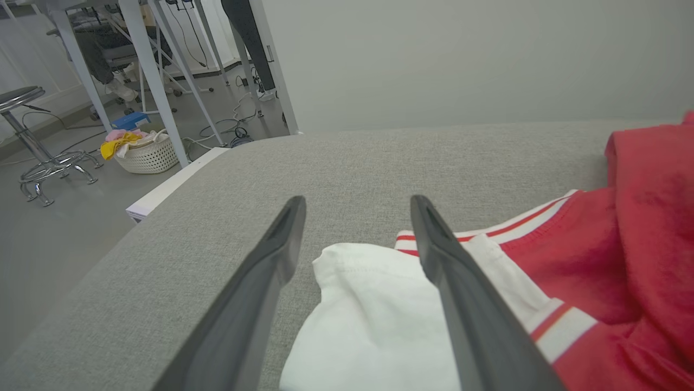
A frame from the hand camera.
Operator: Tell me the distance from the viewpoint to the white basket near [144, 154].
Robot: 1.103 meters
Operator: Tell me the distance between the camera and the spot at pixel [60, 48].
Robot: 2.064 meters
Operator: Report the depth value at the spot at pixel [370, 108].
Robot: 0.623 meters
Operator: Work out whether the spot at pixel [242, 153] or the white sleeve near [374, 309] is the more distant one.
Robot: The spot at pixel [242, 153]
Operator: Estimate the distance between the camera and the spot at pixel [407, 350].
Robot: 0.131 meters
